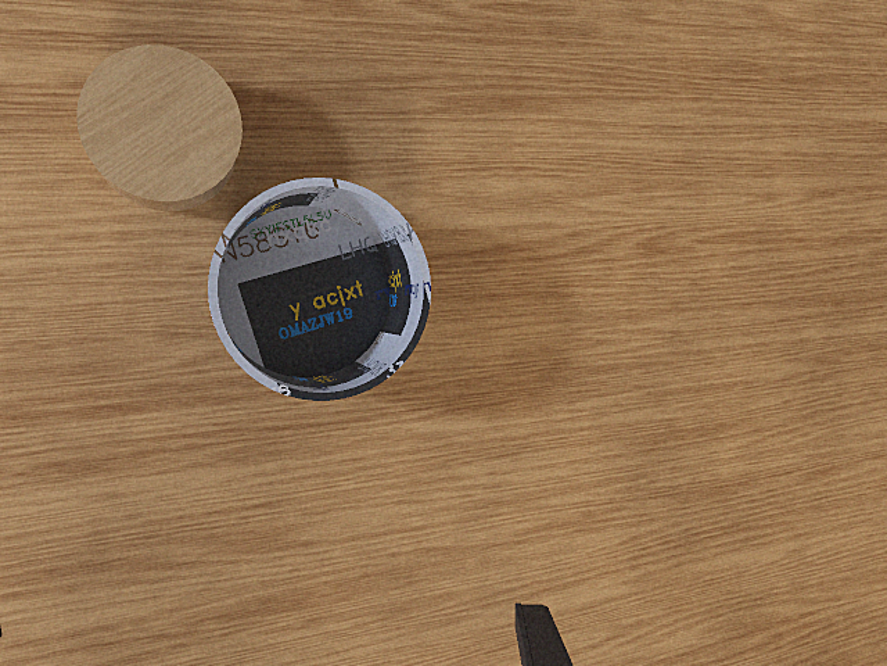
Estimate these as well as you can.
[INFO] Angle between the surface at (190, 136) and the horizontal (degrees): 0
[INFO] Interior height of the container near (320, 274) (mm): 47
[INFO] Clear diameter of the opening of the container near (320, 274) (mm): 74
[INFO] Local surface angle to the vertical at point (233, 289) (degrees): 90
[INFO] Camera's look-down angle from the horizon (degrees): 71
